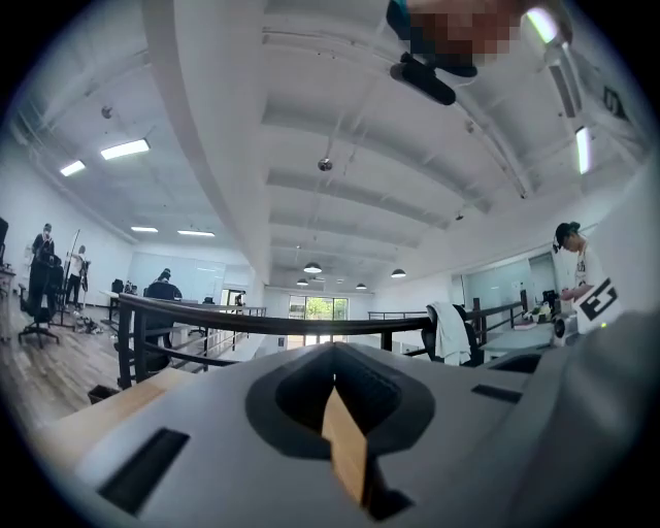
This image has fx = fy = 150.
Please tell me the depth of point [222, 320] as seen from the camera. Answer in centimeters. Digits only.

62.6

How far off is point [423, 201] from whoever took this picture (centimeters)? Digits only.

345.3

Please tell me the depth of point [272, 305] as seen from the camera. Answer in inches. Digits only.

210.2

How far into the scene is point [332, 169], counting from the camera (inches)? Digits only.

110.9

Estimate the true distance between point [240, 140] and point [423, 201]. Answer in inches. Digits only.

157.3

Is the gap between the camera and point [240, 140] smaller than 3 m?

Yes.

